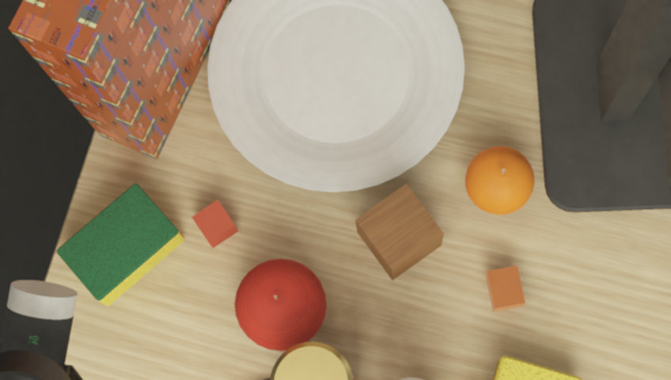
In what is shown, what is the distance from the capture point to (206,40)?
3.603 feet

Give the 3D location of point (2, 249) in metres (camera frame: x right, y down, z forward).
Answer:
(-0.481, 0.086, 1.699)

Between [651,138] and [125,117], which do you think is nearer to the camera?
[125,117]

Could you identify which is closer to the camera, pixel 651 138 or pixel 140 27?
pixel 140 27

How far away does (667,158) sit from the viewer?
3.090ft

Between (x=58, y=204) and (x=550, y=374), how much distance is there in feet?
3.587

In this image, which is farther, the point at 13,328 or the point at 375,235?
the point at 375,235

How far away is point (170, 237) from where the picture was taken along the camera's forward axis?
3.414 feet

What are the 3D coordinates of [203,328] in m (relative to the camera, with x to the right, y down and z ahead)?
(-0.118, 0.124, 1.058)

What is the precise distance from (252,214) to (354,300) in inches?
4.86

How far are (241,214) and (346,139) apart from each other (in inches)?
4.70

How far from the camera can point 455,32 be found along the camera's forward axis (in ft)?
3.583

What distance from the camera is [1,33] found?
1.510m

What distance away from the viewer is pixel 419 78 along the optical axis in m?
1.097

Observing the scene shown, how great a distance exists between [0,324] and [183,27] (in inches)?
35.52

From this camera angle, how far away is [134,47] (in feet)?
3.035

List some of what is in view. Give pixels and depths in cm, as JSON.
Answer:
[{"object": "block", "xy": [505, 288], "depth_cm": 103.2}]

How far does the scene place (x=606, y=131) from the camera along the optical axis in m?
1.074
